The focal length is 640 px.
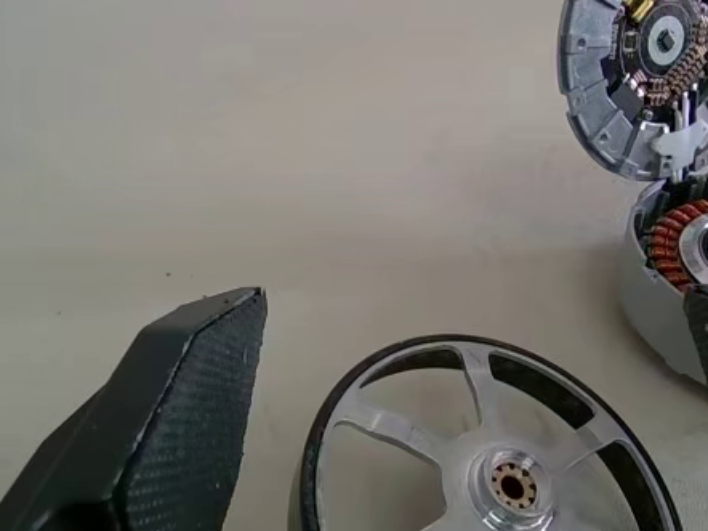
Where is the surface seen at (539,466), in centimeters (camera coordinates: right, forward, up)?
(3.8, 12.8, -4.2)

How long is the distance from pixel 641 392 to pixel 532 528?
0.075 metres

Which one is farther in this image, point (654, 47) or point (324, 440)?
point (654, 47)

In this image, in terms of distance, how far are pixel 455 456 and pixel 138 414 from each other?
7.8 centimetres

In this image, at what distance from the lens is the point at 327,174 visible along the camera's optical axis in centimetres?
27.8

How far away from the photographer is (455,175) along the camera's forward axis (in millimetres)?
272

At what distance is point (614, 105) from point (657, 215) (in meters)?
0.042

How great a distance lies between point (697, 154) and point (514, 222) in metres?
0.070

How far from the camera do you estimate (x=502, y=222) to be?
0.800 feet

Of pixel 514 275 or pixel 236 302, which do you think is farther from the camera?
pixel 514 275

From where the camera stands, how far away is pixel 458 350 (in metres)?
0.152

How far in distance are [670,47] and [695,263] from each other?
7.2 cm

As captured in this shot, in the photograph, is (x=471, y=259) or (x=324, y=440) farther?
(x=471, y=259)

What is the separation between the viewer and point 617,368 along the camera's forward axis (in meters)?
0.182

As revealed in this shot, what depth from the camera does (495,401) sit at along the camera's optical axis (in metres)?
0.139

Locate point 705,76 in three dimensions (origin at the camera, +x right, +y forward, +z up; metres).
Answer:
(0.120, 0.204, 0.064)

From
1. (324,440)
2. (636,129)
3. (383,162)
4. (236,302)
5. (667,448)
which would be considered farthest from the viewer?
(383,162)

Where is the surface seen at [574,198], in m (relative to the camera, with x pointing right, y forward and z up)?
(0.091, 0.254, 0.027)

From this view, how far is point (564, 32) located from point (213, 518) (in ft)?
0.528

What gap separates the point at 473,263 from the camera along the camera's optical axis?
225mm

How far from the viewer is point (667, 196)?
8.21 inches

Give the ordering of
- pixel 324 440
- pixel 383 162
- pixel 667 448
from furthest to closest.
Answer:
1. pixel 383 162
2. pixel 667 448
3. pixel 324 440

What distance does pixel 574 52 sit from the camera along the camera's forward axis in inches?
7.08
